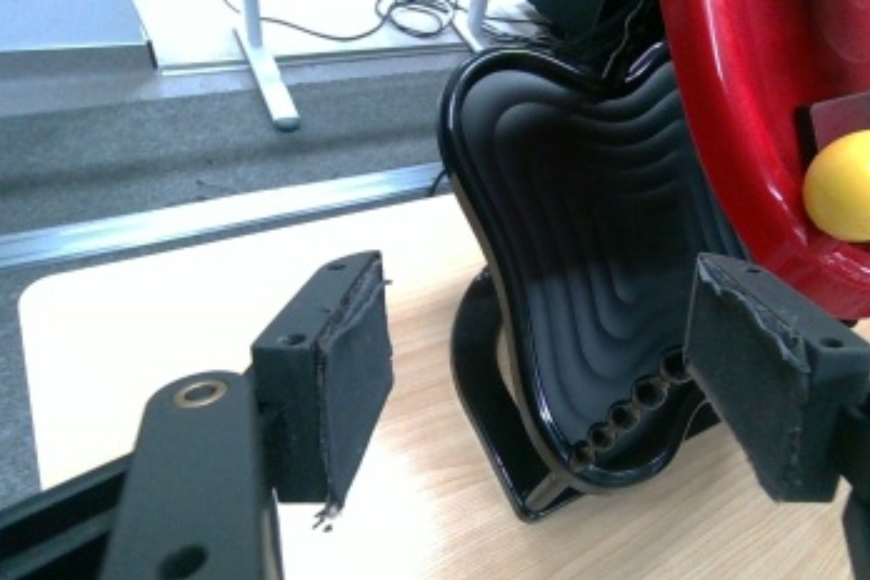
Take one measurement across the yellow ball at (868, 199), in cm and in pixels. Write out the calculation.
Actual size ≈ 3.0 cm
Edge pixels: (868, 131), (868, 241)
Apparent size = 241 − 131 = 110 px
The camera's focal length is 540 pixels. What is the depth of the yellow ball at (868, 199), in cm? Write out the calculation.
Depth = focal length × actual size ÷ apparent size = 540 × 3.0 ÷ 110 = 14.7 cm
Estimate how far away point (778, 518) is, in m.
0.471
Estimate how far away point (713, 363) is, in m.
0.102
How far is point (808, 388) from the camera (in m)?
0.075
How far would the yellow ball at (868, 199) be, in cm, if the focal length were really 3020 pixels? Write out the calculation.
Depth = focal length × actual size ÷ apparent size = 3020 × 3.0 ÷ 110 = 82.4 cm
